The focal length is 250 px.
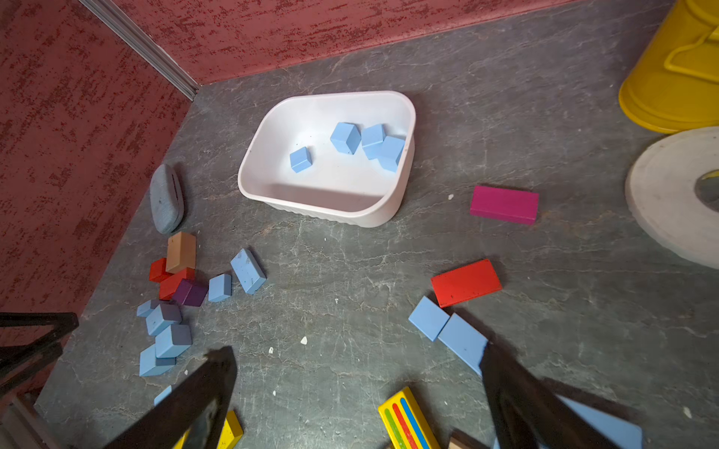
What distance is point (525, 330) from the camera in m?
0.231

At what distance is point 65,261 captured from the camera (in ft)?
1.731

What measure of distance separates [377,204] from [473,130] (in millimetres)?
171

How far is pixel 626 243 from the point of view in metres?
0.227

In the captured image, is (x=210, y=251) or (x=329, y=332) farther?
(x=210, y=251)

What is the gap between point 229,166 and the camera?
1.621 feet

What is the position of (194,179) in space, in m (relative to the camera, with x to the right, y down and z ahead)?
(-0.333, -0.080, 0.524)

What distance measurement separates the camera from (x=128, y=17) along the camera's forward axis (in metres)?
0.569

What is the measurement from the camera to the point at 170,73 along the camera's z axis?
0.664m

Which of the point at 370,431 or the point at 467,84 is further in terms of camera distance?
the point at 467,84

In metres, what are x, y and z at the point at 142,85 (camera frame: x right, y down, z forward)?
(-0.528, -0.313, 0.627)

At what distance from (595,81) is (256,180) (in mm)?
450

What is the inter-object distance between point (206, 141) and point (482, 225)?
0.574m

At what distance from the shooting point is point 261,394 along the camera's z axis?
301mm

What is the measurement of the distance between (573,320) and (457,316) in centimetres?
9.7

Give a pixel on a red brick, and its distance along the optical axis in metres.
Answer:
(465, 281), 0.251 metres

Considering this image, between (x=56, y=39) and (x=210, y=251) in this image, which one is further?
(x=56, y=39)

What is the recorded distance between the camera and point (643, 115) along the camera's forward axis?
0.816 feet
